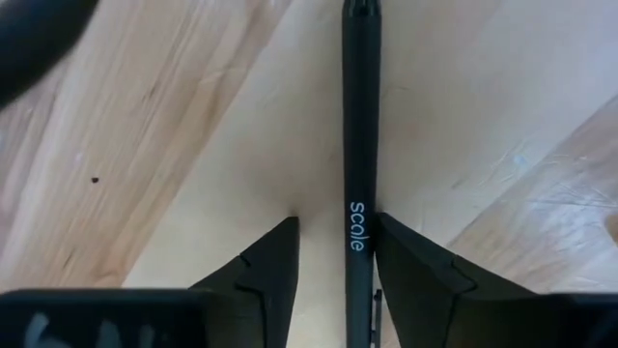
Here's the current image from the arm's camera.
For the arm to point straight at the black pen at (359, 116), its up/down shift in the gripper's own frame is four centimetres up.
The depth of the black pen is eight centimetres.
